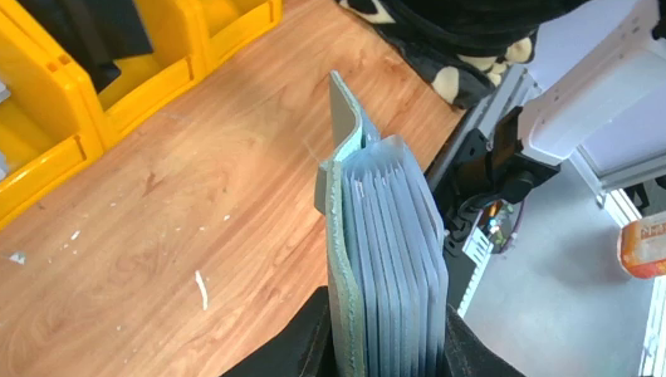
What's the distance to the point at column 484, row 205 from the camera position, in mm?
Roughly 674 mm from the viewpoint.
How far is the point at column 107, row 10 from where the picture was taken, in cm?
42 cm from the camera.
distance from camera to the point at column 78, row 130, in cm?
It's 41 cm away.
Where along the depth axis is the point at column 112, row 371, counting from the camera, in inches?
Estimated at 16 in.
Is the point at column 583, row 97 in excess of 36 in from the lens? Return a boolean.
false
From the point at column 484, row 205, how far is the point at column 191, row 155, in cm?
It's about 36 cm.
